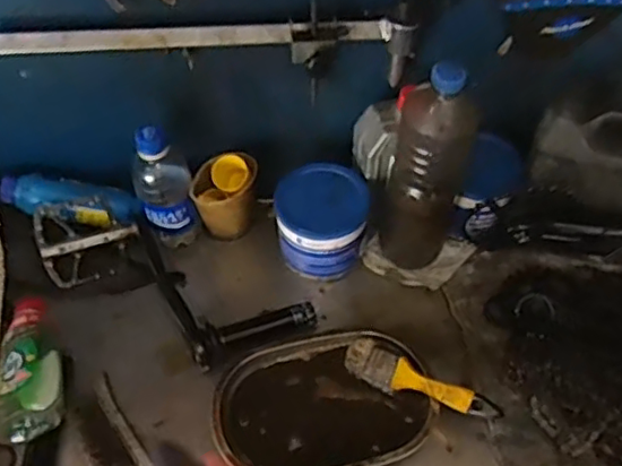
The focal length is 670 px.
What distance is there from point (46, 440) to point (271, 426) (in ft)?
0.723

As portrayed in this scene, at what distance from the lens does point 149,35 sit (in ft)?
2.139

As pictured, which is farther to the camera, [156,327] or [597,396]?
[156,327]

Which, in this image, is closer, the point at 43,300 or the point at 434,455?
the point at 434,455

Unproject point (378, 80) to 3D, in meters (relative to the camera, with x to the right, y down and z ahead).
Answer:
(0.072, -0.162, 0.728)

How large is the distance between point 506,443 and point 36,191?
573 millimetres

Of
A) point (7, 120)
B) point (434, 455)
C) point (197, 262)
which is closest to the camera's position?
point (434, 455)

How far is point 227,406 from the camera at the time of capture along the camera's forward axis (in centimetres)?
66.8

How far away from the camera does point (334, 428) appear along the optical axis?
0.663 metres

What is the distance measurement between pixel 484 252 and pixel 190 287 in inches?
14.03

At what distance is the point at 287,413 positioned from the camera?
67.2 cm

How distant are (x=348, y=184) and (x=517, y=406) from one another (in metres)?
0.297

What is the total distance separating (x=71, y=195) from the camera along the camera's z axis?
782mm

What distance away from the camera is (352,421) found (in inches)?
26.24

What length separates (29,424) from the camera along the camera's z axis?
64.1cm

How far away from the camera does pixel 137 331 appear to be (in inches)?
29.81

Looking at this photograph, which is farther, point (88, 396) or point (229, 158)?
point (229, 158)

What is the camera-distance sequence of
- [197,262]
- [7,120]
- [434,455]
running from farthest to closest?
[197,262] → [7,120] → [434,455]

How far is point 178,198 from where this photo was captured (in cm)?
77.1

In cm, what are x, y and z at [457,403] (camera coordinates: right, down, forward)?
(14.3, 16.6, 64.3)

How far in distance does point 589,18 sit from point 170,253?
525 mm

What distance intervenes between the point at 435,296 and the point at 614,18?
0.343 metres

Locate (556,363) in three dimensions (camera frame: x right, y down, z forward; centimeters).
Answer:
(25.8, 13.7, 68.6)
